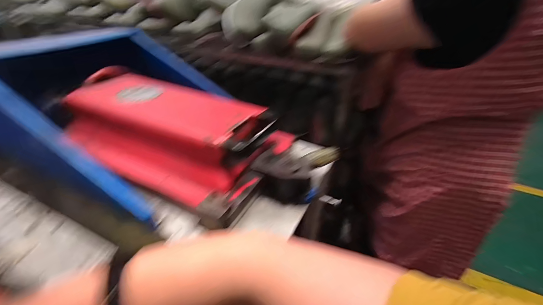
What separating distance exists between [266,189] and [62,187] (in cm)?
44.2

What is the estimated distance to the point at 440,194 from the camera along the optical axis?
22.98 inches

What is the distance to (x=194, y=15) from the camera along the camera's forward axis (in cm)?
78.9

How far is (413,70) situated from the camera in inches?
21.98

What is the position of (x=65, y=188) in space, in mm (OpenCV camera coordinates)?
(-440, 78, 546)

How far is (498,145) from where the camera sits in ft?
1.761

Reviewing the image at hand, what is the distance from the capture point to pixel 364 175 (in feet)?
2.548

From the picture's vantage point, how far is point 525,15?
360 mm

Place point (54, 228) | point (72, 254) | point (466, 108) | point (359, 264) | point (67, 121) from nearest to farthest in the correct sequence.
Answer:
1. point (359, 264)
2. point (72, 254)
3. point (54, 228)
4. point (466, 108)
5. point (67, 121)

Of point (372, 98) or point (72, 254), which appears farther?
point (372, 98)

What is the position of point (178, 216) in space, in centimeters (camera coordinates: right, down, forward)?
(-16.8, 11.6, 46.0)

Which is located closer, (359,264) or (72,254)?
(359,264)

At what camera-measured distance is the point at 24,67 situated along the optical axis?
1.047 meters

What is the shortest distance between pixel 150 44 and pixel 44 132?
0.411 m

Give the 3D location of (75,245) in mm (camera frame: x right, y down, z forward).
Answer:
(-313, 149, 408)

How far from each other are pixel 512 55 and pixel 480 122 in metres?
0.131

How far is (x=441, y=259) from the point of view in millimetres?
654

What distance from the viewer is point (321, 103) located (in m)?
0.807

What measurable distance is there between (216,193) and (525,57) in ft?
1.800

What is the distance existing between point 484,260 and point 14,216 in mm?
1977

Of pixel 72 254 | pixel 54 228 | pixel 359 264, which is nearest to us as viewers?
pixel 359 264

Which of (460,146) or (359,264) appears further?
(460,146)

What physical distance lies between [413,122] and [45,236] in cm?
75.7
